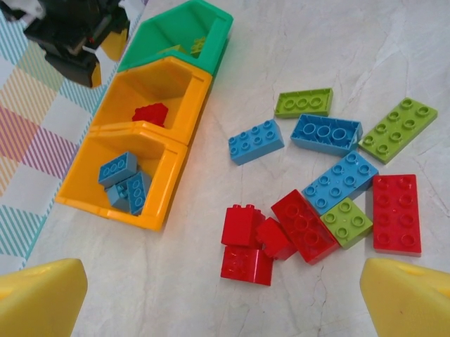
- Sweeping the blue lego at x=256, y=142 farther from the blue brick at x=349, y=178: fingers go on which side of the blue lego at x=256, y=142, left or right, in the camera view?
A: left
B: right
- B
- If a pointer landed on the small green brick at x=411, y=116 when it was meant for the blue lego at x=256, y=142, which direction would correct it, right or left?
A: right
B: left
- B
